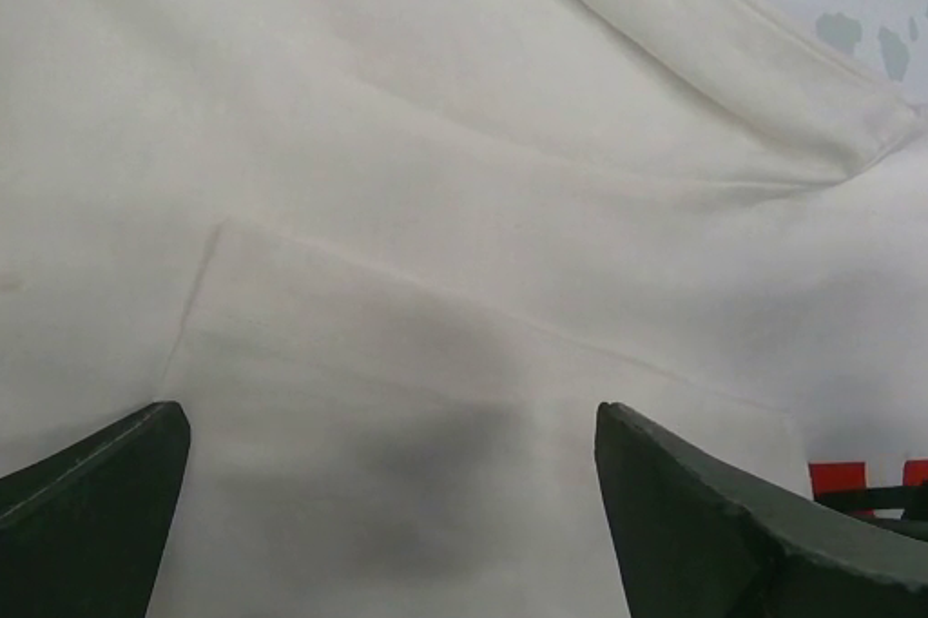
In the gripper's forward direction, the gap from the tips to the white cloth at (392, 165) measures 6.1 cm.
